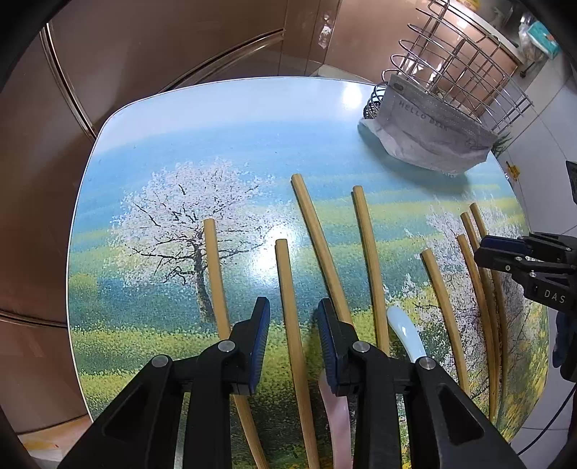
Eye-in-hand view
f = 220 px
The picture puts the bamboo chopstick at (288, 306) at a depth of 128 mm.
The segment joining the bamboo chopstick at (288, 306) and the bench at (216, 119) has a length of 174 mm.
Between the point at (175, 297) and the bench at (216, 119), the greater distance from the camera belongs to the bench at (216, 119).
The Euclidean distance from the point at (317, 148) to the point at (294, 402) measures 190 mm.
